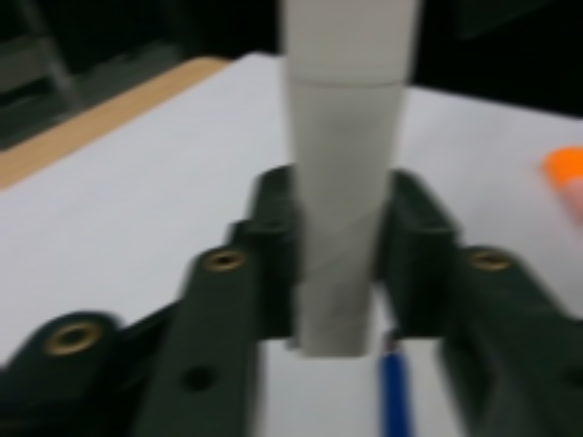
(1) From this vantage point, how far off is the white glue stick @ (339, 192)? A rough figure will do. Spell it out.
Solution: nine centimetres
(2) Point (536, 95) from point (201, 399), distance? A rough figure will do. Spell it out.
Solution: sixty-nine centimetres
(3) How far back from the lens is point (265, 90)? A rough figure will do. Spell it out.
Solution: forty-two centimetres
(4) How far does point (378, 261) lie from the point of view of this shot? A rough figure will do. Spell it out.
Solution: ten centimetres
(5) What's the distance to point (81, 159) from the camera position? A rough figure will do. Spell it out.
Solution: thirty-five centimetres
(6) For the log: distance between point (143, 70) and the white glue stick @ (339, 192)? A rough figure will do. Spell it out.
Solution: two hundred thirty-three centimetres
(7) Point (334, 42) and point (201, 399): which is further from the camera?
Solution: point (334, 42)
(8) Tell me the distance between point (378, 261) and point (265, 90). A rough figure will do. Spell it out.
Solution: thirty-six centimetres
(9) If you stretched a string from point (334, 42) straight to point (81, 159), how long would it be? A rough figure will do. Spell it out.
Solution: thirty-three centimetres
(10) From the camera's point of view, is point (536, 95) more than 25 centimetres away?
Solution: yes
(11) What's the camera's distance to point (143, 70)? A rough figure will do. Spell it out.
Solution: two hundred thirteen centimetres
